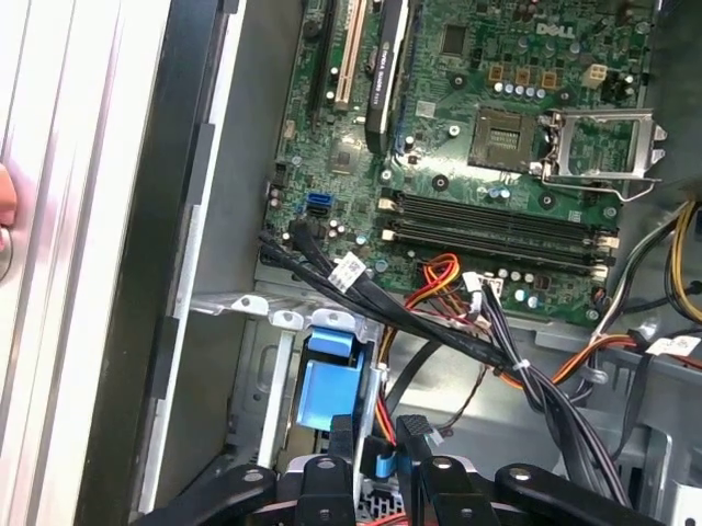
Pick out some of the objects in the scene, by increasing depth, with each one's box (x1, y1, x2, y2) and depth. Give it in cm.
- blue plastic latch: [307, 328, 354, 358]; 16.9 cm
- blue plastic latch: [296, 355, 363, 432]; 17.3 cm
- black cable bundle: [260, 221, 631, 506]; 21.3 cm
- black cable bundle: [612, 354, 655, 460]; 22.8 cm
- black cable bundle: [385, 341, 441, 414]; 28.4 cm
- metal CPU socket bracket: [530, 108, 667, 202]; 30.0 cm
- black cable bundle: [622, 281, 702, 315]; 30.1 cm
- green motherboard: [265, 0, 654, 325]; 31.3 cm

